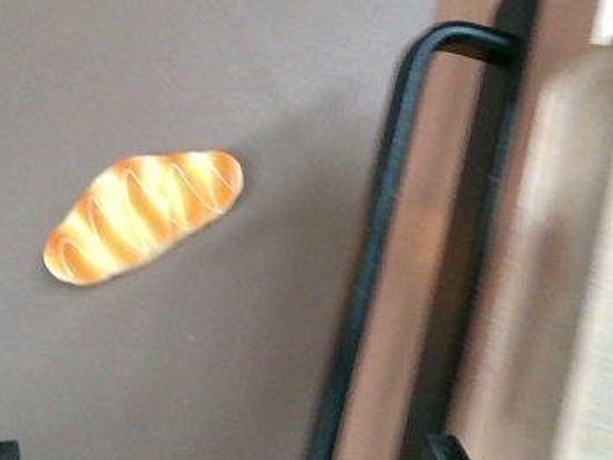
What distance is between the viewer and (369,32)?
0.462 meters

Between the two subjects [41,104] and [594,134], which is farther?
[41,104]

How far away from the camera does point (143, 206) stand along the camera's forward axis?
421 millimetres

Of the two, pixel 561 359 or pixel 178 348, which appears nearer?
pixel 561 359

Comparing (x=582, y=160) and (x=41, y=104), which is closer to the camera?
(x=582, y=160)

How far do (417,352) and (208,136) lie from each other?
263mm

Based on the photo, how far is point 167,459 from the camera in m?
0.434

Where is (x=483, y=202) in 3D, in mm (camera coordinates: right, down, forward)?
(50, -8, 198)

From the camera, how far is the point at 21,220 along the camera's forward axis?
41.8cm

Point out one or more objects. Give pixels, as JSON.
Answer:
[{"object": "handle", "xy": [376, 297]}]

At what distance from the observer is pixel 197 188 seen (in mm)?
430

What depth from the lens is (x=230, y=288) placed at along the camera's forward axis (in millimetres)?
441

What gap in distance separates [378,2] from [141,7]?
161 mm

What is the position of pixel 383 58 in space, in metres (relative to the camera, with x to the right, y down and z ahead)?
(0.052, -0.117, 0.464)

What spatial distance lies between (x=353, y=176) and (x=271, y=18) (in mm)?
120

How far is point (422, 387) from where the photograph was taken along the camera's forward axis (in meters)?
0.209

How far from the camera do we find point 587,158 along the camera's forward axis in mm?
181
